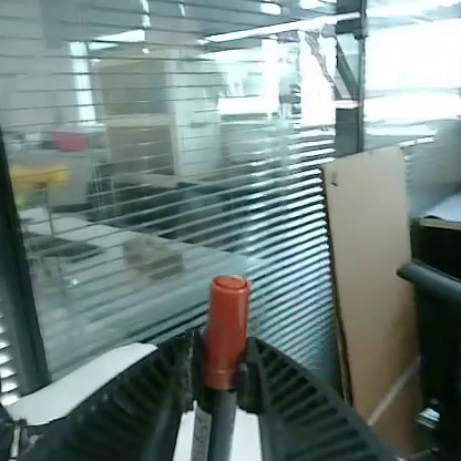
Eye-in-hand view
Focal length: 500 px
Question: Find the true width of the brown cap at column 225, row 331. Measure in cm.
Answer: 1.1 cm

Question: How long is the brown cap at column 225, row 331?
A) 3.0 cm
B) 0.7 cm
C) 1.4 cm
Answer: A) 3.0 cm

